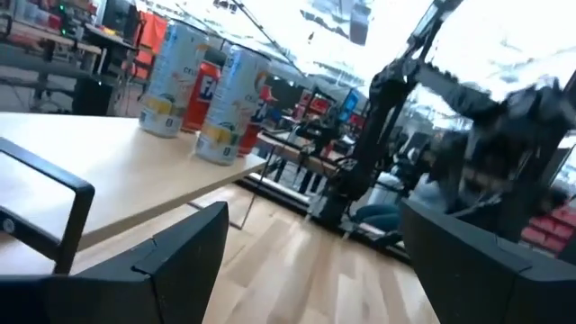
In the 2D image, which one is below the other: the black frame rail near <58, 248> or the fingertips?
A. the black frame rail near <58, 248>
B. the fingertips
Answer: A
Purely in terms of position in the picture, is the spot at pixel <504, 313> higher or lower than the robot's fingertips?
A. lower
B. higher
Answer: A
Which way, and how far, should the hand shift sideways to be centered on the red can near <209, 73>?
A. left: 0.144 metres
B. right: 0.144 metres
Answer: A
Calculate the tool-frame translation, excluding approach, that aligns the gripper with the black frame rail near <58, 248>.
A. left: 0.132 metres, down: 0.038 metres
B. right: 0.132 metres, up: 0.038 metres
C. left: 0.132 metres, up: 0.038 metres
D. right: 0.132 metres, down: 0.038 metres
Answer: A
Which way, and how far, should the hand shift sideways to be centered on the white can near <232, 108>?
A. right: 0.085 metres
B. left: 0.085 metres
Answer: B
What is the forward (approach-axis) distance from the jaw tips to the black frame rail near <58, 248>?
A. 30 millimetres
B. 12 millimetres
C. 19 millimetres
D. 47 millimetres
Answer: A
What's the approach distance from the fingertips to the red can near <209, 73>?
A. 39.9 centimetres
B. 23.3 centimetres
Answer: A
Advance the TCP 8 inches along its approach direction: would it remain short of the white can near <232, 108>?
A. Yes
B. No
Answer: A
